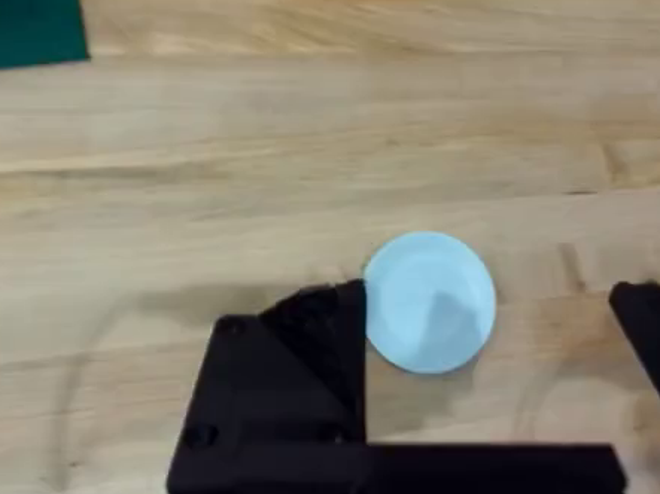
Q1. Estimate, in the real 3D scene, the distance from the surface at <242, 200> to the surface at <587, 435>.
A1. 34.8 cm.

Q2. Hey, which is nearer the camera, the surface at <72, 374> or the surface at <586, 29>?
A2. The surface at <72, 374>.

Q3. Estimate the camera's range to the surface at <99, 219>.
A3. 42.0 cm.

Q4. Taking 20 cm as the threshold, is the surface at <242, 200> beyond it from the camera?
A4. Yes.

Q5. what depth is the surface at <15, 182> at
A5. 41.6 cm.

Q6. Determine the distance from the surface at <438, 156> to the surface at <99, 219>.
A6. 27.7 cm.

